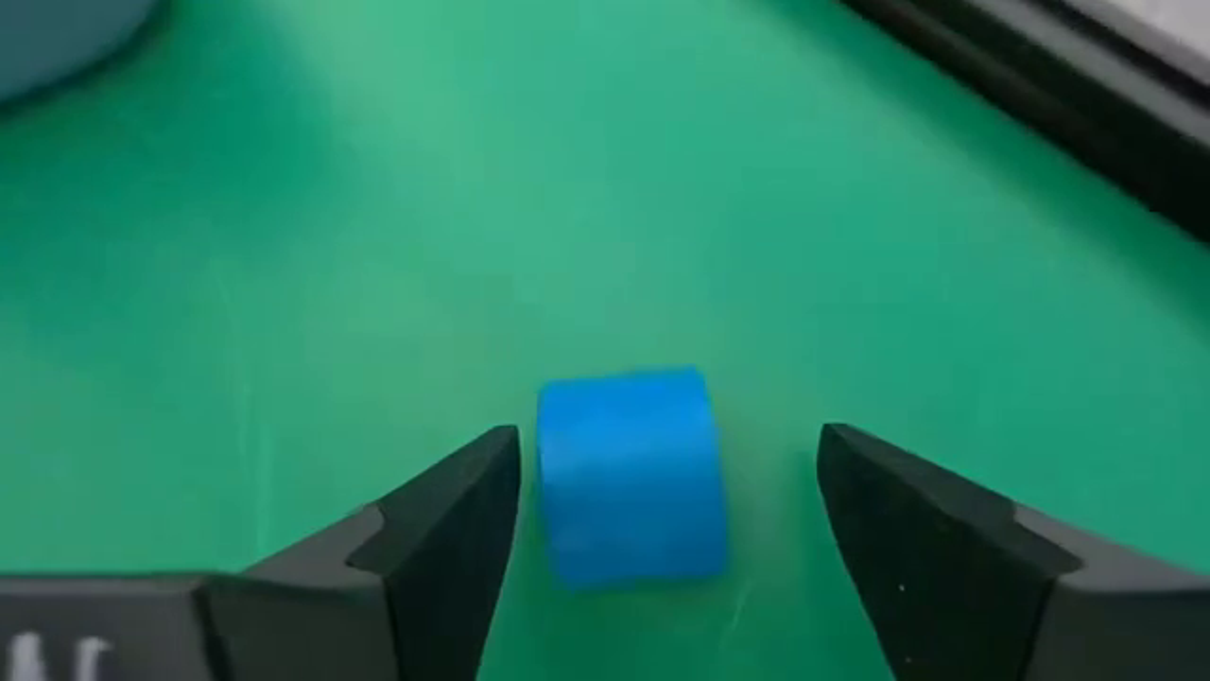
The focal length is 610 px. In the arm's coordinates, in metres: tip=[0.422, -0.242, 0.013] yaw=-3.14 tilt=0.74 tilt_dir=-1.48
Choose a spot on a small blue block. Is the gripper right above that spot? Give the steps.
Small blue block: at (630, 471)
Where the gripper would land: (665, 444)
Gap right in the image ≈ -0.006 m
Gap up in the image ≈ -0.006 m
Image right, in the arm's axes = (cos(yaw), sin(yaw)) = (cos(-3.14), sin(-3.14)) = (-1.000, -0.002)
Image up, in the arm's axes = (-sin(yaw), cos(yaw)) = (0.002, -1.000)
Move = gap right × image right + gap up × image up = -0.006 × (-1.000, -0.002) + (-0.006) × (0.002, -1.000) = (0.006, 0.006) m
Goal = tip + move = (0.422, -0.242) + (0.006, 0.006) = (0.428, -0.236) m
Distance to move = √(0.006² + 0.006²) = 0.008 m
Lined up (within 0.02 m)? 0.008 < 0.02, so yes
